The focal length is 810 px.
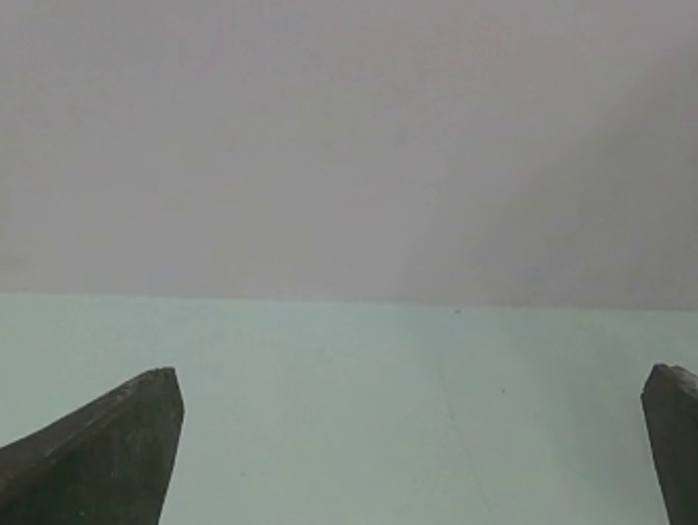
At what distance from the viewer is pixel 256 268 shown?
2.567ft

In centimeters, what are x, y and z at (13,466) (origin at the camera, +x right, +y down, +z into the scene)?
(-4.0, 2.4, 9.9)

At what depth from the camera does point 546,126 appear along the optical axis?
731 mm

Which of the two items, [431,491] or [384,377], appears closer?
[431,491]

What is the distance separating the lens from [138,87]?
0.688 meters

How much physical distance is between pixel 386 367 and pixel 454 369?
6.1 centimetres

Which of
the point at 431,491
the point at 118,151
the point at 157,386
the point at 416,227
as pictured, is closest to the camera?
the point at 157,386

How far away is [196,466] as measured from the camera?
588 millimetres

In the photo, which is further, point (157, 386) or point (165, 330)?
point (165, 330)

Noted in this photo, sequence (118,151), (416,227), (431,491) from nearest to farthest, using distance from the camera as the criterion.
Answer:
(431,491) → (118,151) → (416,227)

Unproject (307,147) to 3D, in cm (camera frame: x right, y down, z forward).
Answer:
(-3.5, -10.2, 72.4)

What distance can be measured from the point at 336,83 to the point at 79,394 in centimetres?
32.9

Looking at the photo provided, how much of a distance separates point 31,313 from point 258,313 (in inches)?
7.79

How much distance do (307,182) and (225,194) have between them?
0.246 ft

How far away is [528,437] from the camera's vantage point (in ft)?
2.111

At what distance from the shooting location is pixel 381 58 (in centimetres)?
68.8

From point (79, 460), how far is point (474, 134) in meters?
0.655

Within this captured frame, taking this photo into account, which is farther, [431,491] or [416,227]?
[416,227]

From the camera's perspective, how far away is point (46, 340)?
705mm

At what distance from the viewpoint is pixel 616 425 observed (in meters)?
0.665

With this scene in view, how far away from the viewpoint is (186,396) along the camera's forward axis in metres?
0.656

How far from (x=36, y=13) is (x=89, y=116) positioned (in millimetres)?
89

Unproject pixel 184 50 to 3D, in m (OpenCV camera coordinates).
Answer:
(-0.134, -0.174, 0.675)
